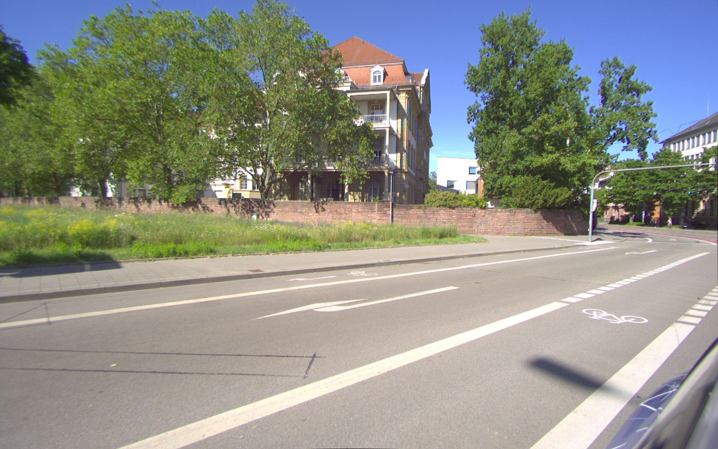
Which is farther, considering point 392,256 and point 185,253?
point 392,256

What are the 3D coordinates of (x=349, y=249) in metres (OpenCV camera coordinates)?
(-0.20, 1.14, 14.95)

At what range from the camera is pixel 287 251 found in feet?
43.6

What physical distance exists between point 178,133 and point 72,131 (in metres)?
9.29

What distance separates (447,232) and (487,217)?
10.1 metres

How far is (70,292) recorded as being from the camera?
6.99 m

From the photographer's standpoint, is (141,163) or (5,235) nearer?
(5,235)

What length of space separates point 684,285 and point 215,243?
13309mm

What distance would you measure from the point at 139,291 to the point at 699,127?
10242 cm

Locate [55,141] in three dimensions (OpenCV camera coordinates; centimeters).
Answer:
(-2819, -713, 3507)

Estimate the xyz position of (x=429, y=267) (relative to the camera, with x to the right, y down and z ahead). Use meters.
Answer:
(2.40, 1.45, 11.86)

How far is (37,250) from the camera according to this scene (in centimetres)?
955

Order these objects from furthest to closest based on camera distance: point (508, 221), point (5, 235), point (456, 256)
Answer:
point (508, 221), point (456, 256), point (5, 235)

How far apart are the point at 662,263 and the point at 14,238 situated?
20.8m

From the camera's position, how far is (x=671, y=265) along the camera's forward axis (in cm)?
1317

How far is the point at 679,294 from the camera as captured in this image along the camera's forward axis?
7.72 meters

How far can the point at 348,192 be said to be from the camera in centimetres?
4096

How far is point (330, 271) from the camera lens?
10.6 m

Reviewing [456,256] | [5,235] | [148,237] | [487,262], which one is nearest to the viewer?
[5,235]

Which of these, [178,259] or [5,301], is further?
[178,259]

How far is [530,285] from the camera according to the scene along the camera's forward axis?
8733 millimetres

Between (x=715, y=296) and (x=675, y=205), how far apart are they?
8581cm

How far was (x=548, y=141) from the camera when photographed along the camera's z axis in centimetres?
3253
